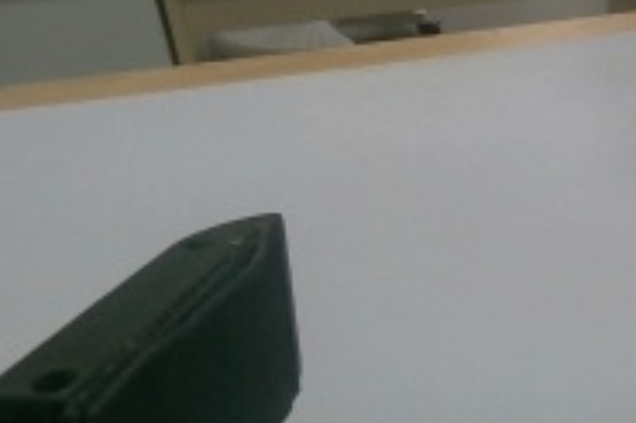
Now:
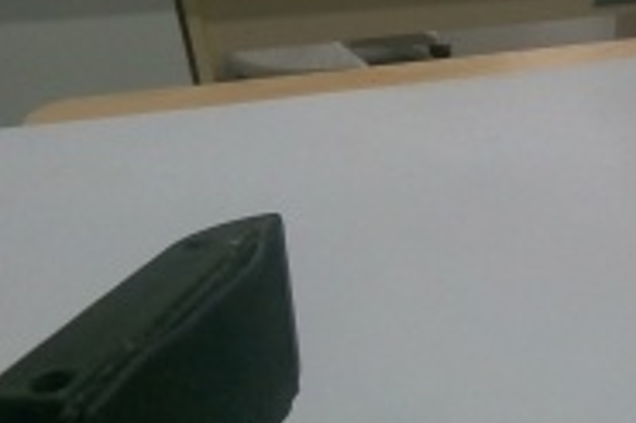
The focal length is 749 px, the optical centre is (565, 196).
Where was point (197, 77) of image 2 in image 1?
[176, 58]
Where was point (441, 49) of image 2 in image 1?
[430, 27]
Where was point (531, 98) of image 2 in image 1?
[500, 78]
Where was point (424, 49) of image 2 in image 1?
[413, 27]
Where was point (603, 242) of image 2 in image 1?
[568, 237]
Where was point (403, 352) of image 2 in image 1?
[340, 366]
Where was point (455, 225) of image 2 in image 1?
[408, 220]
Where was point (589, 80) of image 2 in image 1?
[564, 59]
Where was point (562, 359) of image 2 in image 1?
[515, 372]
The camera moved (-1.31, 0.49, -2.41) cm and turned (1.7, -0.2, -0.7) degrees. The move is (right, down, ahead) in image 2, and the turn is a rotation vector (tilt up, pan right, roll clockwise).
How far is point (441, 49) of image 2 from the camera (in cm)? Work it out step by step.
Match in image 1: (430, 27)
Lens distortion: small
With the camera's turn undone = (430, 27) rotated by (-1.7, 0.2, 0.7) degrees = (435, 49)
Shift in x = 435 - 441 = -6 px, too small to triangulate
Estimated depth ≈ 152.5 cm
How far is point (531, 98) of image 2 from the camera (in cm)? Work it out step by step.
Match in image 1: (500, 78)
Lens distortion: small
With the camera's turn undone = (500, 78) rotated by (-1.7, 0.2, 0.7) degrees = (504, 100)
Shift in x = 504 - 531 = -27 px
Pixels from centre = 504 - 565 = -61 px
Depth = (focal length * move right - pixels from centre * move ahead) / shift = (749 * (-1.31) - (-61) * (-2.41)) / (-27) = (-981.19 - 147.01) / (-27) = -1128.2 / (-27) = 41.8 cm
